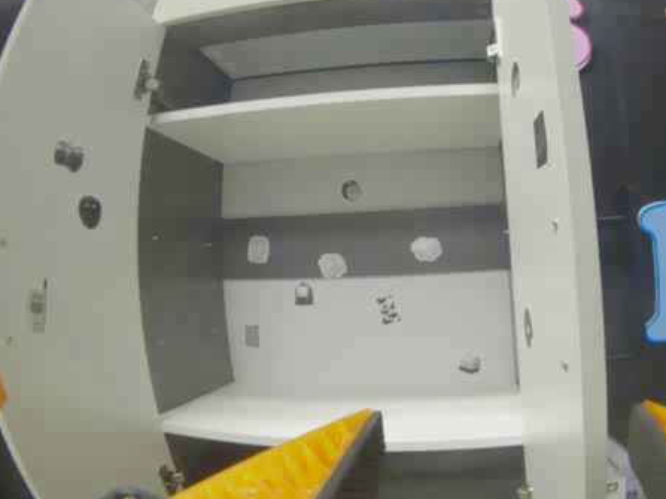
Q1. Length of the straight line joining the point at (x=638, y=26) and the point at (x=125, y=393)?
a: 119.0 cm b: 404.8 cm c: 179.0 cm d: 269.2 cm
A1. a

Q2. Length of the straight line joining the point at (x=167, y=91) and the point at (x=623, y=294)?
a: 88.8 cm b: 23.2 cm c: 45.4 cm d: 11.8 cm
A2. a

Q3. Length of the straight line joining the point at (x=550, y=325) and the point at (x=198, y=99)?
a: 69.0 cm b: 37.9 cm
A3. a

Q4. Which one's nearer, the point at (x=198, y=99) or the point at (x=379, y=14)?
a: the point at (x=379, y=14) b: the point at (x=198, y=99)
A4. a

